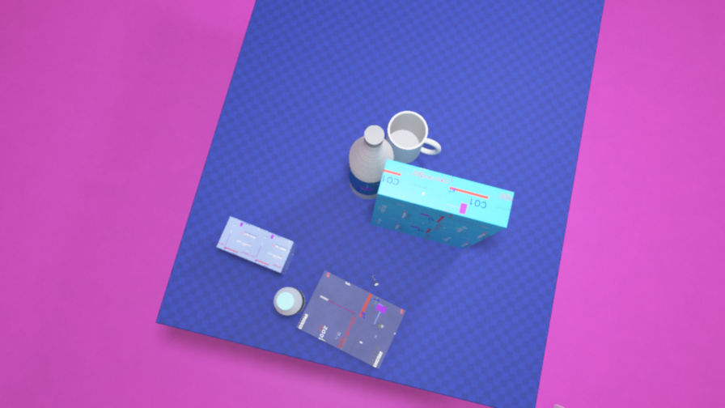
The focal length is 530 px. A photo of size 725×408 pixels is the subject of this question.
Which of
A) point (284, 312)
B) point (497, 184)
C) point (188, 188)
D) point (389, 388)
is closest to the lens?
point (284, 312)

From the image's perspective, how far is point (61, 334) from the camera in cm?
159.7

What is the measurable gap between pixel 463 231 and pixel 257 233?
0.380m

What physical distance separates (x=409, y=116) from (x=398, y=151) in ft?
0.235

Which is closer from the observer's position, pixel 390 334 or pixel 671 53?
pixel 390 334

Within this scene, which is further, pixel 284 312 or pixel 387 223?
pixel 387 223

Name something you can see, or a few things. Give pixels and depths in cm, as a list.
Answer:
- bottle (368, 162): 86.2 cm
- mug (409, 136): 110.1 cm
- box (439, 206): 77.3 cm
- book (351, 319): 100.6 cm

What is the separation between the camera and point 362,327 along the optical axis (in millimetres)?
1003

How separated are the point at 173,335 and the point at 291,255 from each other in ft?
2.561

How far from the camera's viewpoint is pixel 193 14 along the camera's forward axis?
180.4 cm

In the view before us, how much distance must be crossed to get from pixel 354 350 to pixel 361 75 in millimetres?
567

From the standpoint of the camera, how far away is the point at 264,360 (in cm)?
159.6

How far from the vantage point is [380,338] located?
3.280 feet

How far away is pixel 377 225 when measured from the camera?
1059 mm

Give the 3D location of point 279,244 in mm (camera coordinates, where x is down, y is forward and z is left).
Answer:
(75, 987, 155)

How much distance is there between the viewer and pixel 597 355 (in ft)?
5.312

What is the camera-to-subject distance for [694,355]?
1625 mm

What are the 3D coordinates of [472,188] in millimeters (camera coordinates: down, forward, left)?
(-23, 779, -162)
